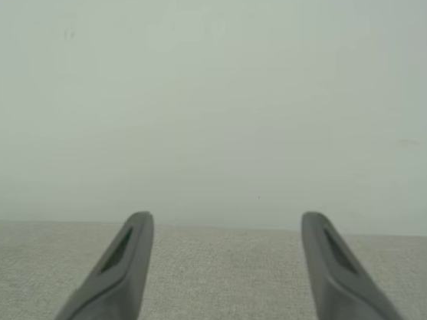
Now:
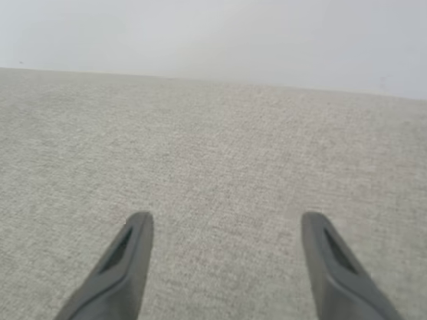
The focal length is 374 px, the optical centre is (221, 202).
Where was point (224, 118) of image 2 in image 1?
hidden
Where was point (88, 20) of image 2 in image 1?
[15, 173]
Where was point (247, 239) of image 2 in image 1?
out of view
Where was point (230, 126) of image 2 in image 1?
hidden
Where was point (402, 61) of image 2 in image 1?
[246, 196]
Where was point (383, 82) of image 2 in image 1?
[238, 210]
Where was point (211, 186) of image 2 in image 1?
hidden
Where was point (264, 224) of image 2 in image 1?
[147, 318]
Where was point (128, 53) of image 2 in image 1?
[49, 196]
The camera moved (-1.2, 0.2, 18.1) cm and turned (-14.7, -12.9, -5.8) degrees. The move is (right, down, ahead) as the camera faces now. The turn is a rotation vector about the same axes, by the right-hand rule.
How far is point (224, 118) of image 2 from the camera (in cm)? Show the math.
In image 1: hidden, so can't triangulate
Depth ≈ 24.8 cm
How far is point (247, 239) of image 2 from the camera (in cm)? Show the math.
In image 1: out of view, so can't triangulate
Depth ≈ 15.2 cm
